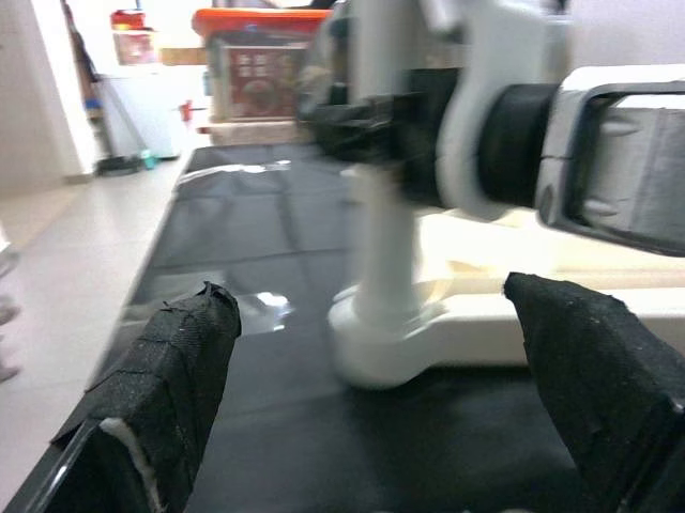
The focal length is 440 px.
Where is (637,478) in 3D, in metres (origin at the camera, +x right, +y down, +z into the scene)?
(0.042, 0.032, 0.063)

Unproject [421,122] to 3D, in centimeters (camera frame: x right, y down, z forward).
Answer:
(2.8, -4.9, 16.4)

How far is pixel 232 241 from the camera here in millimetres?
444

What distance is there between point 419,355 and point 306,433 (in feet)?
0.24

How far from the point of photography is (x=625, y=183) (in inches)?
4.40

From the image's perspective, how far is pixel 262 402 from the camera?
0.23m

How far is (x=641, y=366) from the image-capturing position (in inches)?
2.49

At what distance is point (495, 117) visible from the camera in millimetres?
145

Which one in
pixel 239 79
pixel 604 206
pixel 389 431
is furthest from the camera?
pixel 239 79

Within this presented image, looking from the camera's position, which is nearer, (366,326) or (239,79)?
(366,326)

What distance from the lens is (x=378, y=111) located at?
0.572ft

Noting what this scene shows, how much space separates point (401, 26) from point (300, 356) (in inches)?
7.49

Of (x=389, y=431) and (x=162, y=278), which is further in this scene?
(x=162, y=278)

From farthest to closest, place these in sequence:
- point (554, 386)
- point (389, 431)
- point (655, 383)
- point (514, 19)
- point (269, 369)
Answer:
1. point (269, 369)
2. point (389, 431)
3. point (514, 19)
4. point (554, 386)
5. point (655, 383)

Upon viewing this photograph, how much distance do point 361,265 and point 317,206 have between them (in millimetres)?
307

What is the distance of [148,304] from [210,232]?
148mm

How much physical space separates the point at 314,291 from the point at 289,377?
0.346 ft

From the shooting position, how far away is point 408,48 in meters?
0.18

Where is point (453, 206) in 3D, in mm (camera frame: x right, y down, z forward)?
(39, -18, 162)

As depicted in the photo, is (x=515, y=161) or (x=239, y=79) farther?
(x=239, y=79)

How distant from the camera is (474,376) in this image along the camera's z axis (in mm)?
253

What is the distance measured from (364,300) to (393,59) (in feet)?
0.40

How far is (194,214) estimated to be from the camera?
1.695 feet
